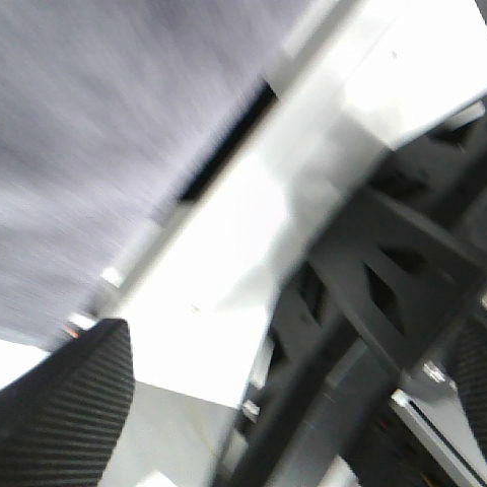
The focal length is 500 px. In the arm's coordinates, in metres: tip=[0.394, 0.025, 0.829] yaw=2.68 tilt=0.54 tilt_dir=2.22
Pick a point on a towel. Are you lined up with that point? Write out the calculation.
Towel: pixel (76, 152)
Where the gripper would land: (165, 165)
Error right in the picture ≈ -0.030 m
Error up in the picture ≈ 0.014 m
Picture right, in the arm's axes = (cos(yaw), sin(yaw)) = (cos(2.68), sin(2.68)) = (-0.895, 0.445)
Picture up, in the arm's axes = (-sin(yaw), cos(yaw)) = (-0.445, -0.895)
Move = error right × picture right + error up × picture up = -0.030 × (-0.895, 0.445) + 0.014 × (-0.445, -0.895) = (0.021, -0.026) m
Target = tip + move = (0.394, 0.025) + (0.021, -0.026) = (0.415, -0.001) m
Length of the move = √(0.021² + (-0.026)²) = 0.033 m
Lined up (within 0.02 m)? 0.033 ≥ 0.02, so no
